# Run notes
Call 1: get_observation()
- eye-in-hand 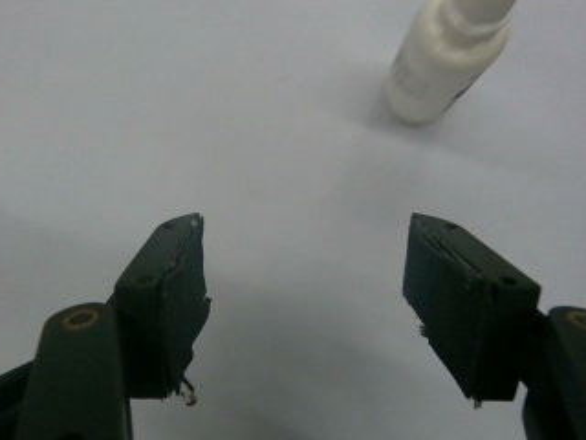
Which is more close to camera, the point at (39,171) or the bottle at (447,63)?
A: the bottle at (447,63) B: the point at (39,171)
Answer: A: the bottle at (447,63)
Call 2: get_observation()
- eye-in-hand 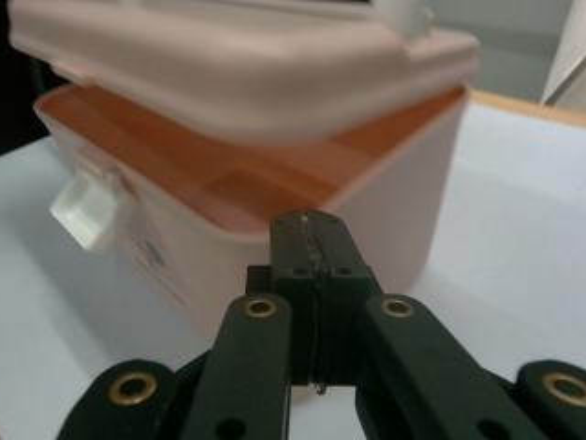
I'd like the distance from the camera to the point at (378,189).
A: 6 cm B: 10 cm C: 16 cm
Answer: C: 16 cm
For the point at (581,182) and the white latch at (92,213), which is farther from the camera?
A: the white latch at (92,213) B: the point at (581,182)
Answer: B: the point at (581,182)
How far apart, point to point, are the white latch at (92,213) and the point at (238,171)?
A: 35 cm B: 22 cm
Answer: B: 22 cm
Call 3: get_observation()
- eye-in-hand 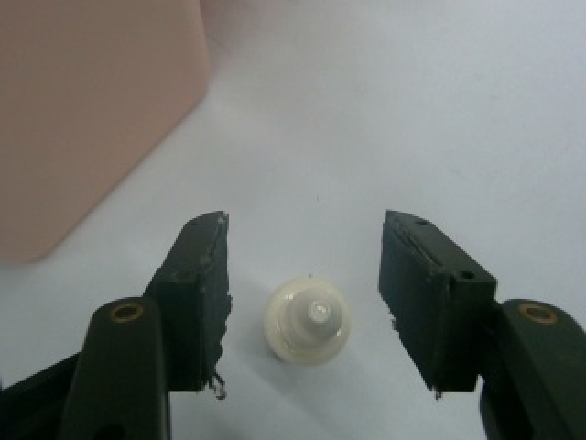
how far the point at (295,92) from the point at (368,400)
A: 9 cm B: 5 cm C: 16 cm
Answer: C: 16 cm
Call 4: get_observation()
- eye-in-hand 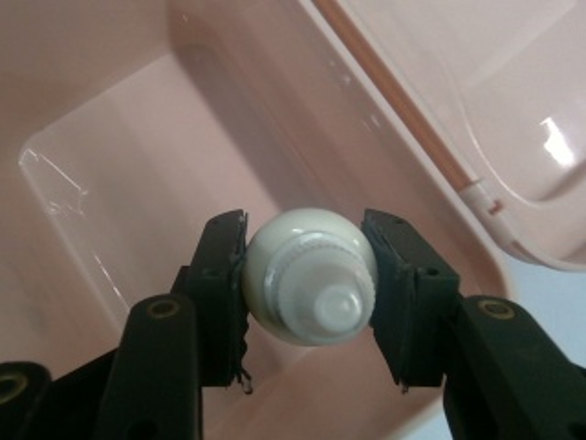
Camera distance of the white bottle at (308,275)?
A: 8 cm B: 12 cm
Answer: A: 8 cm
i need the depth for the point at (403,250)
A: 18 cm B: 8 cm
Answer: B: 8 cm
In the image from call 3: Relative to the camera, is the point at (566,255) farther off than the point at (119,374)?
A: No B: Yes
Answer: B: Yes
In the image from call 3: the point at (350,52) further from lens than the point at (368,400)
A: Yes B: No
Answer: A: Yes
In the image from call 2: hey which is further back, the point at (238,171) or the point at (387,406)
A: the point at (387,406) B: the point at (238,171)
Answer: B: the point at (238,171)
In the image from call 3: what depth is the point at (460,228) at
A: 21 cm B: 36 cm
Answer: A: 21 cm
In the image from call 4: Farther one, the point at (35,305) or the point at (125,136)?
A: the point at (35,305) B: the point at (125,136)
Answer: B: the point at (125,136)
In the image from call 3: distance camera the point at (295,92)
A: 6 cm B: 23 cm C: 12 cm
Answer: B: 23 cm
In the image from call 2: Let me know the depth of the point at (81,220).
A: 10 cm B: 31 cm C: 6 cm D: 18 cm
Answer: D: 18 cm
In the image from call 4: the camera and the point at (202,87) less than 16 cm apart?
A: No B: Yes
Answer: A: No
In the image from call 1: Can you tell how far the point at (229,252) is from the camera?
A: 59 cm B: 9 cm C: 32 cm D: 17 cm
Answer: D: 17 cm
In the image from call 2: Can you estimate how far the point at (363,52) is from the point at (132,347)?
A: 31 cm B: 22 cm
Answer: B: 22 cm
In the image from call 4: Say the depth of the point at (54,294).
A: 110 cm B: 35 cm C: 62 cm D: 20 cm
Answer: D: 20 cm
